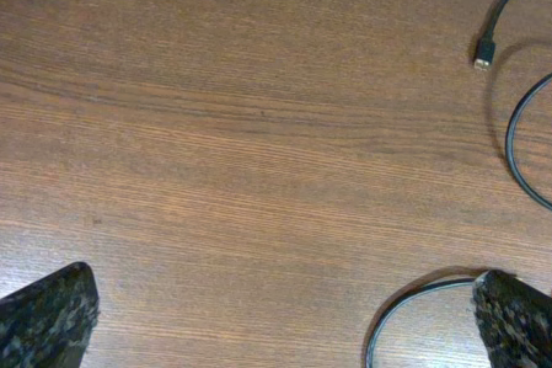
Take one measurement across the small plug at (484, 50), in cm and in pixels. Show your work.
True size ~ 2.8 cm
Endpoints: (480, 69), (488, 38)
Size in pixels = sqrt((488 - 480)**2 + (69 - 38)**2) = 32 px
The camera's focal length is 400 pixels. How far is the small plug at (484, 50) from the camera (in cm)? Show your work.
Depth = focal length * true size / size in pixels = 400 * 2.8 / 32 = 35.0 cm
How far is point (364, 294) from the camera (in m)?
0.334
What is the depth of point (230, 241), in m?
0.330
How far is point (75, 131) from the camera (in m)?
0.329
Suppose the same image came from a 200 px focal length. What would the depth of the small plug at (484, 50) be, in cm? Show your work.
Depth = focal length * true size / size in pixels = 200 * 2.8 / 32 = 17.5 cm
